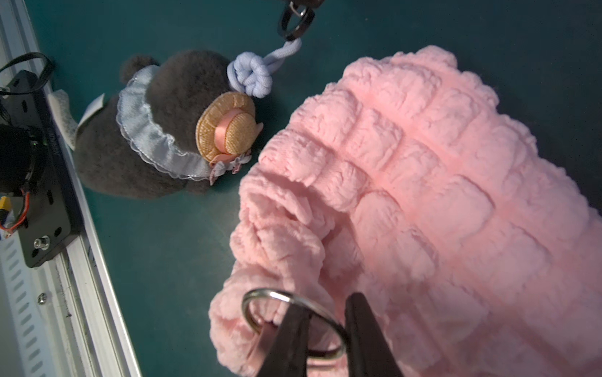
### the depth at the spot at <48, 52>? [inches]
11.7

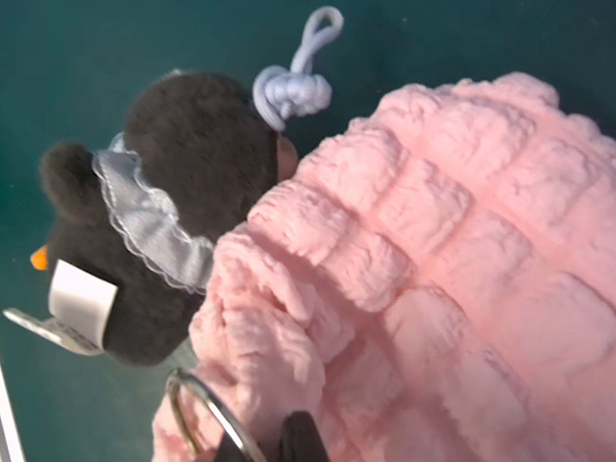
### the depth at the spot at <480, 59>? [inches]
7.3

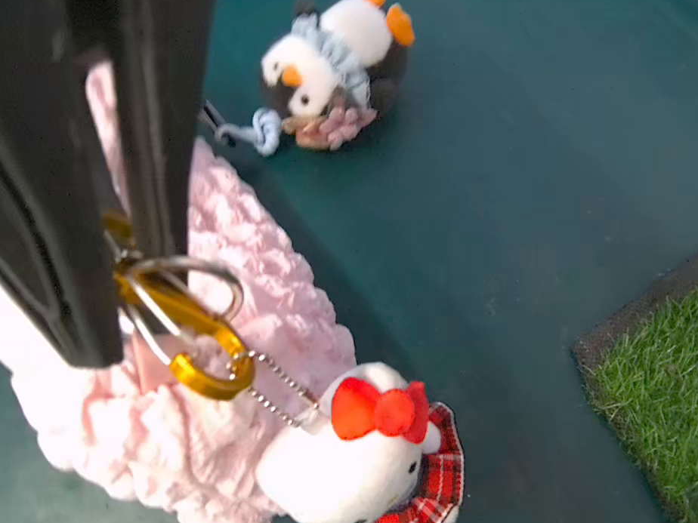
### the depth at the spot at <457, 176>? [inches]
15.1

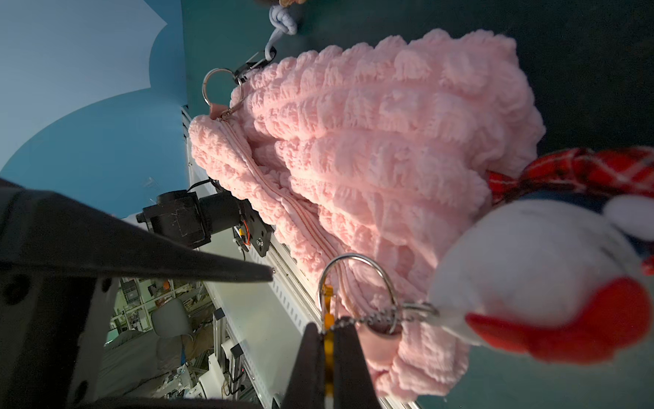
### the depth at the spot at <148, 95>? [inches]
21.5

